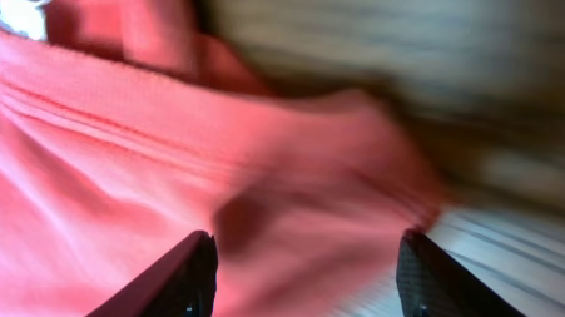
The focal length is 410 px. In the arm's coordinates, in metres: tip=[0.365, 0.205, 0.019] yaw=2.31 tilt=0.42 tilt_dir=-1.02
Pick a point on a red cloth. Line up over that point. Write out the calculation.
Red cloth: at (207, 161)
Spot straight below the gripper: (328, 217)
Error right in the image ≈ -0.033 m
Error up in the image ≈ 0.013 m
Image right, in the arm's axes = (cos(yaw), sin(yaw)) = (cos(2.31), sin(2.31)) = (-0.674, 0.739)
Image up, in the arm's axes = (-sin(yaw), cos(yaw)) = (-0.739, -0.674)
Move = error right × image right + error up × image up = -0.033 × (-0.674, 0.739) + 0.013 × (-0.739, -0.674) = (0.013, -0.033) m
Goal = tip + move = (0.365, 0.205) + (0.013, -0.033) = (0.378, 0.172) m
Distance to move = √(0.013² + (-0.033)²) = 0.035 m
Lined up before moving (within 0.02 m)? 0.035 ≥ 0.02, so no
